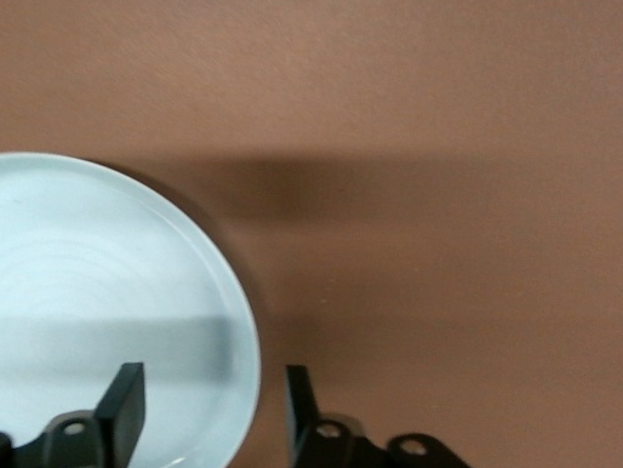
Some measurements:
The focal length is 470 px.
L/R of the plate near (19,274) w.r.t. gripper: left
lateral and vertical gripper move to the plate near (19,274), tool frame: left: 9.2cm, then up: 3.0cm
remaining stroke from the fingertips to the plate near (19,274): 5.3cm
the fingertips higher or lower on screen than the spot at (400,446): higher
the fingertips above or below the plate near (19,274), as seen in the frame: below
